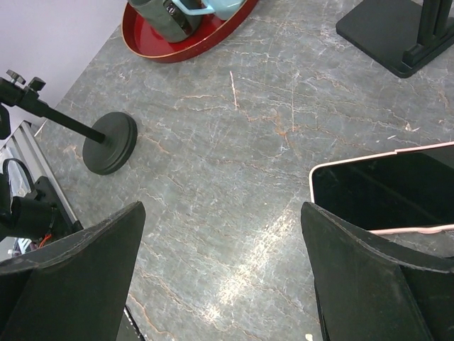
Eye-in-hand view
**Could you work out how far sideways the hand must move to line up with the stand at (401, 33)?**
Best guess: 19.6 cm to the right.

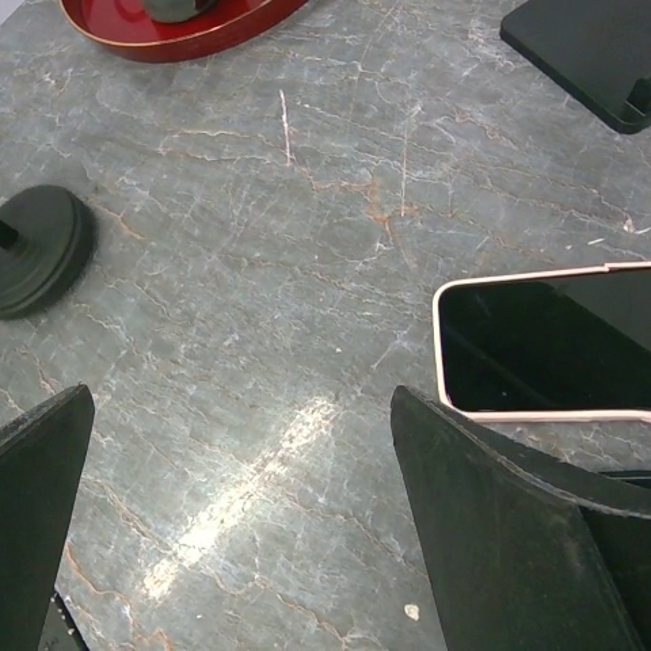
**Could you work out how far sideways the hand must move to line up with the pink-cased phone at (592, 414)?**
Best guess: 16.1 cm to the right.

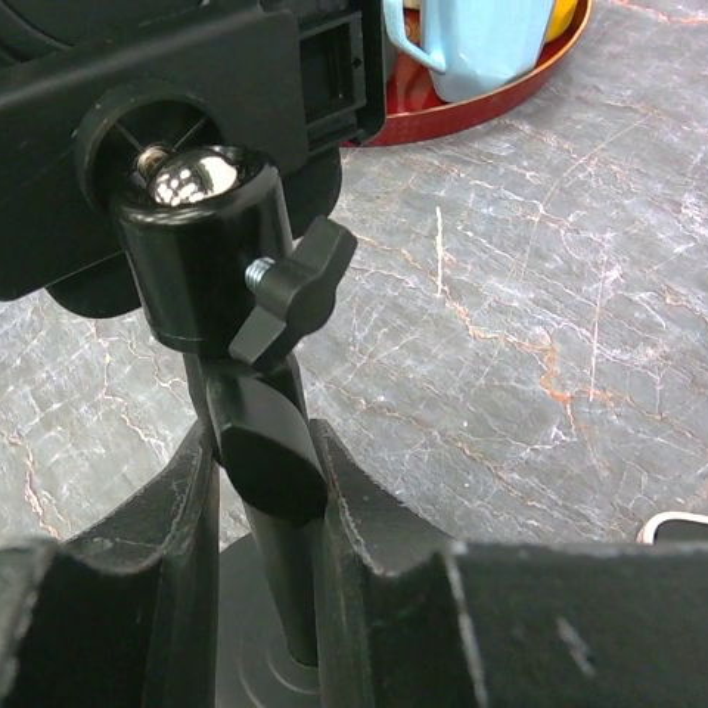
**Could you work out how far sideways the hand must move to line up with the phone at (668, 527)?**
Best guess: 14.8 cm to the right.

